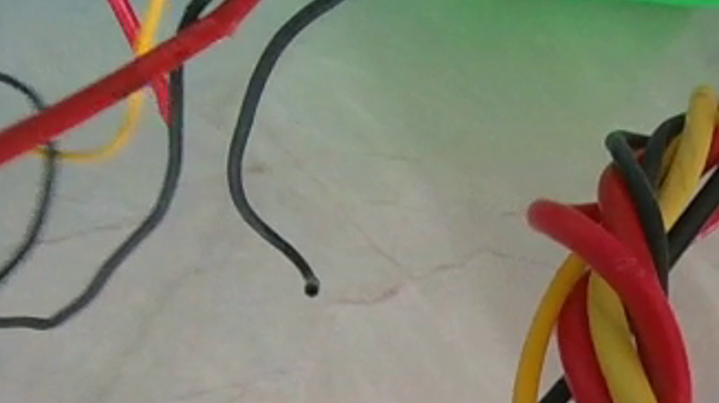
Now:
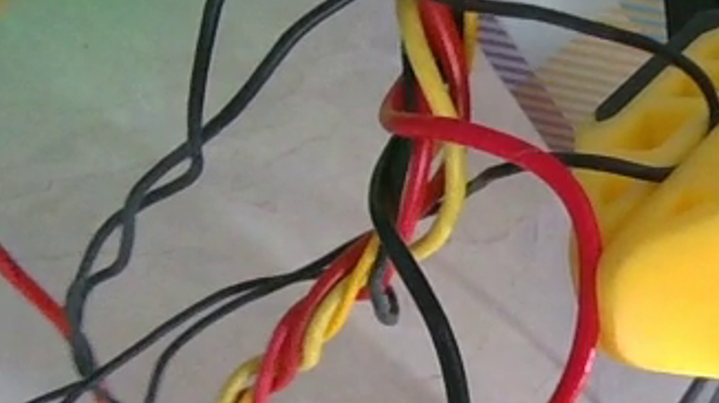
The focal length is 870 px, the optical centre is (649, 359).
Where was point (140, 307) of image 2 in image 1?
hidden
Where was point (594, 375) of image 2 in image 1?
out of view
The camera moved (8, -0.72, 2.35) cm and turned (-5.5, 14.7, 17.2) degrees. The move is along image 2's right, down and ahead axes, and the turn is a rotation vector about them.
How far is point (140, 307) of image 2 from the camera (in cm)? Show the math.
Match in image 1: hidden, so can't triangulate
Estimated depth ≈ 31.7 cm
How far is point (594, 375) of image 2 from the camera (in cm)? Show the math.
Match in image 1: out of view, so can't triangulate
Estimated depth ≈ 53.2 cm
